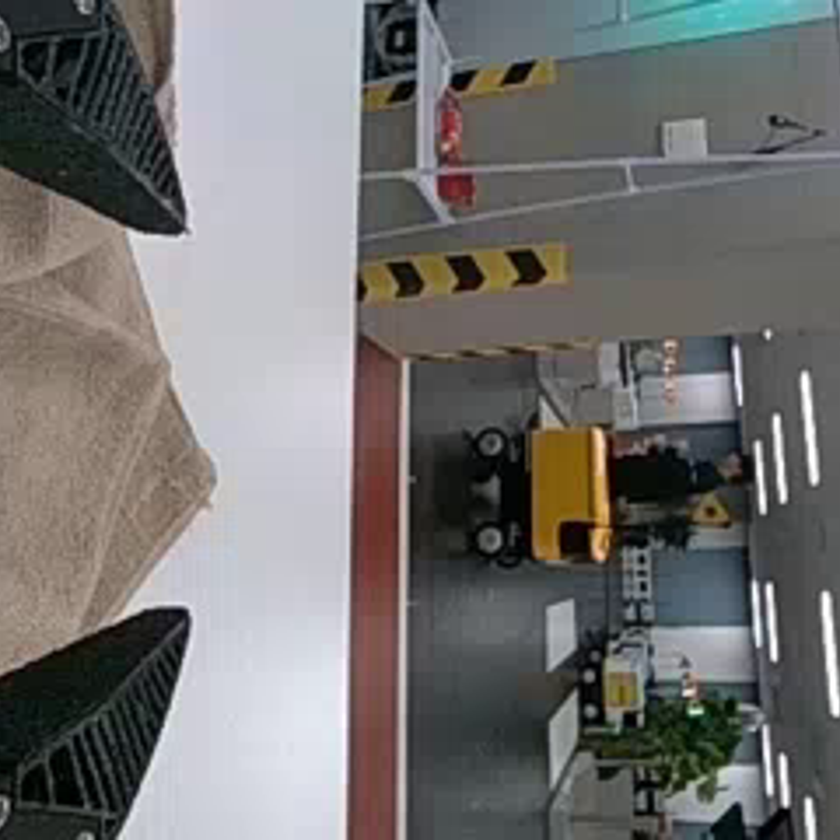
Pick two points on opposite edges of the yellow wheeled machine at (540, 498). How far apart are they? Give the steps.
Physical size ≈ 71.4 cm
Endpoints: (540, 432), (540, 561)
Size in pixels = 561 - 432 = 129 px
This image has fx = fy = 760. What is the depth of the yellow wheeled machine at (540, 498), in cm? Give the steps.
Depth = focal length * physical size / size in pixels = 760 * 71.4 / 129 = 420.7 cm
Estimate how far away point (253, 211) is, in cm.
48.3
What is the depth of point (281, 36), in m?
0.534
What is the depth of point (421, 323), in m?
2.688
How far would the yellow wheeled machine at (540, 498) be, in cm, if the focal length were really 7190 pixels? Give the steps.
Depth = focal length * physical size / size in pixels = 7190 * 71.4 / 129 = 3979.6 cm
